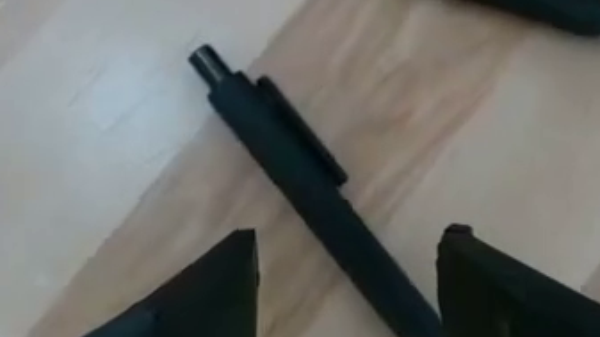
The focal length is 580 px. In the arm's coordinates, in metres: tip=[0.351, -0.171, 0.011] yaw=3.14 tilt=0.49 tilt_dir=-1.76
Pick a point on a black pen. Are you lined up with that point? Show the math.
Black pen: pixel (314, 177)
Where the gripper would land: (340, 253)
Gap right in the image ≈ -0.005 m
Gap up in the image ≈ 0.016 m
Image right, in the arm's axes = (cos(yaw), sin(yaw)) = (cos(3.14), sin(3.14)) = (-1.000, 0.002)
Image up, in the arm's axes = (-sin(yaw), cos(yaw)) = (-0.002, -1.000)
Move = gap right · image right + gap up · image up = -0.005 · (-1.000, 0.002) + 0.016 · (-0.002, -1.000) = (0.005, -0.016) m
New position = tip + move = (0.351, -0.171) + (0.005, -0.016) = (0.356, -0.187) m
Distance to move = √(0.005² + (-0.016)²) = 0.017 m
Lined up (within 0.02 m)? 0.017 < 0.02, so yes
